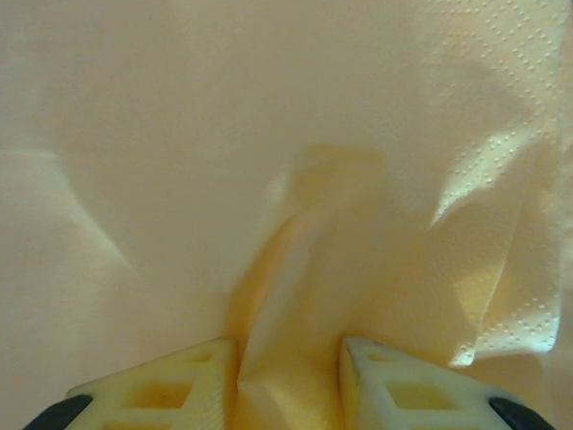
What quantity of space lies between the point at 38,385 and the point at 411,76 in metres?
0.119

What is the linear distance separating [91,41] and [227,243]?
61mm

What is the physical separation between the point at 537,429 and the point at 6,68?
0.135 m

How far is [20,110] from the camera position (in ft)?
0.315

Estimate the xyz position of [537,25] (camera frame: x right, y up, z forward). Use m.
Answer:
(0.053, 0.040, 0.081)

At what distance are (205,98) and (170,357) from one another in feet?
0.195

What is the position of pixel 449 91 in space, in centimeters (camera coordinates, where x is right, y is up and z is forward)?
(3.6, 2.7, 8.3)

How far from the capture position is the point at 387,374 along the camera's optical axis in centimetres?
7.2

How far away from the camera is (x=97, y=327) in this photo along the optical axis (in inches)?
3.74

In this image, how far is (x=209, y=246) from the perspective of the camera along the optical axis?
0.298 feet

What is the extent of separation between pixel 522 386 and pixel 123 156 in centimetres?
10.5

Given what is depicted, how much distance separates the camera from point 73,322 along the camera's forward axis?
9.6cm

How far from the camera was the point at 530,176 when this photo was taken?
8.0cm

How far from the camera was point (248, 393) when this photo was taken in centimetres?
8.6

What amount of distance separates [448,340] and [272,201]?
0.160 feet

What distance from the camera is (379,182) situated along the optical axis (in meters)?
0.084

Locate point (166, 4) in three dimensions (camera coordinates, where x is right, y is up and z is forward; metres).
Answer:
(-0.029, 0.051, 0.092)

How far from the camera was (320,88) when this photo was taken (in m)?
0.088
